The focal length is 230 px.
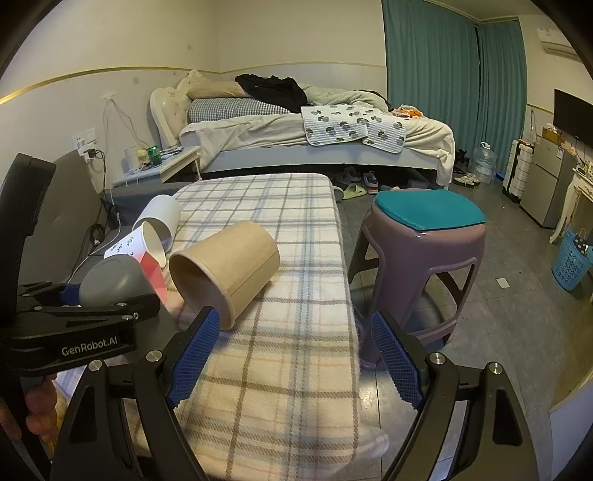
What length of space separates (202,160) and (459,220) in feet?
4.882

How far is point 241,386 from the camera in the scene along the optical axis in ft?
0.534

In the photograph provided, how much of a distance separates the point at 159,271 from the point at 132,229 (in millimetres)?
98

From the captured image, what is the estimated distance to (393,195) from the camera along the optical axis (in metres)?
0.522

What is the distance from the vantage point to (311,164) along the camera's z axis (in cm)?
140.8

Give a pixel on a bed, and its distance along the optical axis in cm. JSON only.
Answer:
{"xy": [272, 157], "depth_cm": 137.0}

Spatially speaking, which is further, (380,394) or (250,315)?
(380,394)

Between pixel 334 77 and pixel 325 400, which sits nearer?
pixel 325 400

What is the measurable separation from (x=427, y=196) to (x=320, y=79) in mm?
2508

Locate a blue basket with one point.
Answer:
(573, 259)

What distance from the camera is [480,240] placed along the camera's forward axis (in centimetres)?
41.3

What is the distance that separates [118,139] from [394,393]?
1757 millimetres

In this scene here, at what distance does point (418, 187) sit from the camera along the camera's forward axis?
159.8 cm

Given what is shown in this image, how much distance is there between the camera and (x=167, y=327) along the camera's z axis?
0.172m

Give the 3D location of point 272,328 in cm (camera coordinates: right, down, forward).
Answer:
(-2.2, 7.7, 21.0)

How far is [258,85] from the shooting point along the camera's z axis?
138.5cm

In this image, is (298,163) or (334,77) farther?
(334,77)

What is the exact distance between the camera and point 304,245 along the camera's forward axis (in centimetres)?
31.4

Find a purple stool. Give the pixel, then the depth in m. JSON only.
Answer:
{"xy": [419, 259], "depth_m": 0.420}

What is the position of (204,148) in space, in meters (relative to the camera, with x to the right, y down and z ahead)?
(-0.612, -0.673, 1.348)
